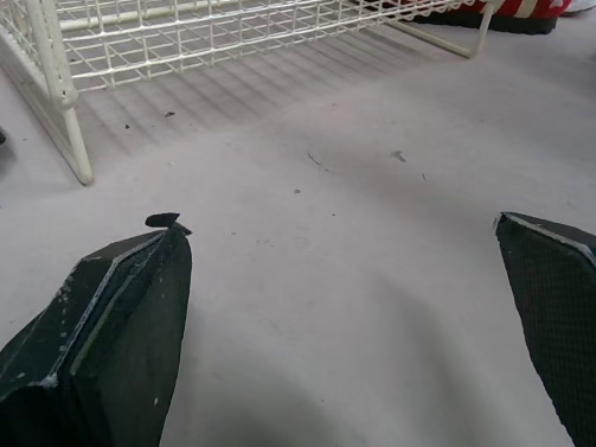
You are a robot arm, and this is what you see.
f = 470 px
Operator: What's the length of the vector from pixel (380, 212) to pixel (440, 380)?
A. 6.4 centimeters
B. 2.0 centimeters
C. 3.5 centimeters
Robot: A.
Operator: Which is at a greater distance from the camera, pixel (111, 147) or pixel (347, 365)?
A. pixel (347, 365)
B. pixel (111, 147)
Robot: B.
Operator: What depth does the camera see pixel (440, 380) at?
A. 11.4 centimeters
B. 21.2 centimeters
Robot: A.
